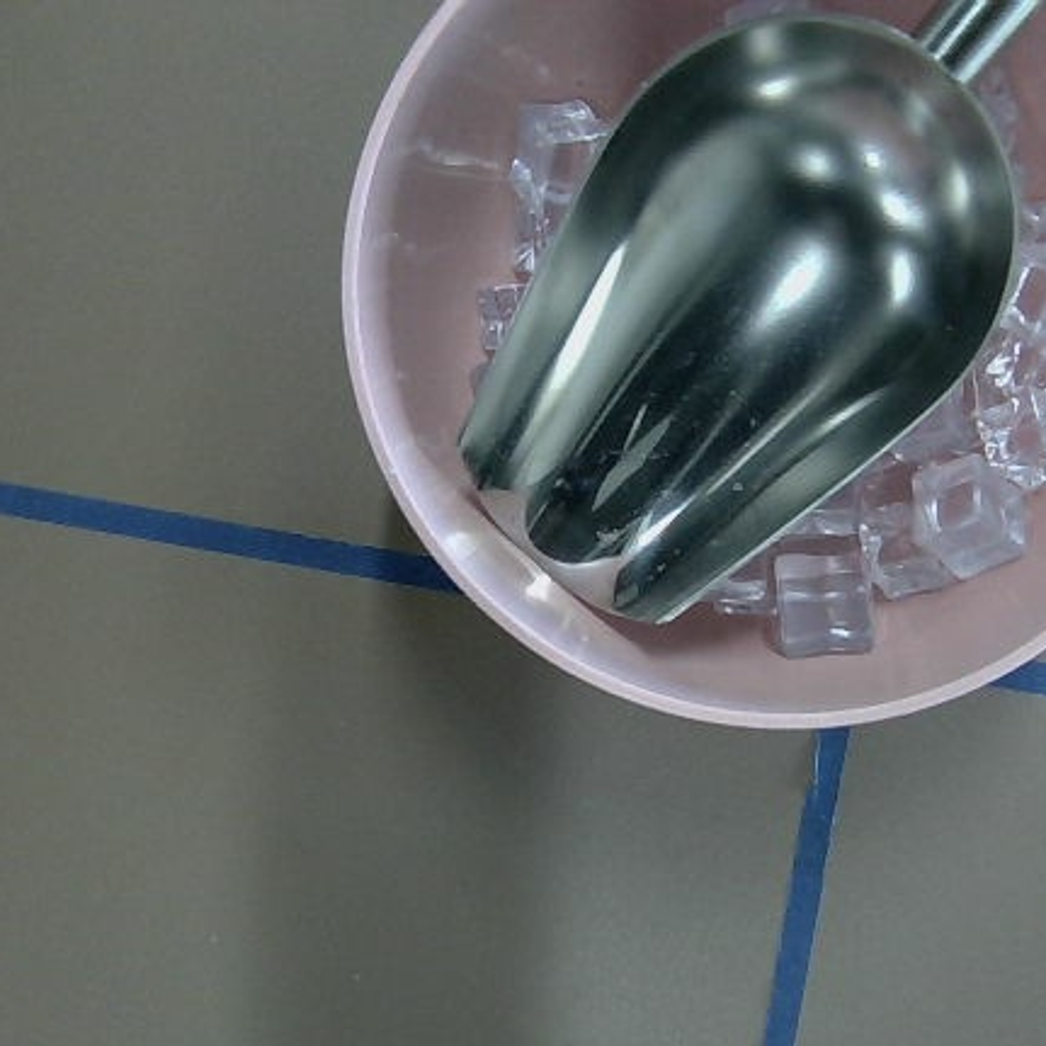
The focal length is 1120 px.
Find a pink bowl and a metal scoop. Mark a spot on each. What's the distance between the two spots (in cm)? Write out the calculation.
Pink bowl: pixel (442, 195), depth: about 28.5 cm
Metal scoop: pixel (755, 292), depth: about 26.3 cm
Offset in the image plane: about 8.3 cm
Depth offset = 28.5 - 26.3 = 2.2 cm
Straight-line distance = sqrt(offset in the image plane^2 + depth offset^2) = sqrt(8.3^2 + 2.2^2) = 8.6 cm
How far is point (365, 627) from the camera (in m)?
0.353
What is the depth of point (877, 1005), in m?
0.350
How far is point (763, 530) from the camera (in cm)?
27.2
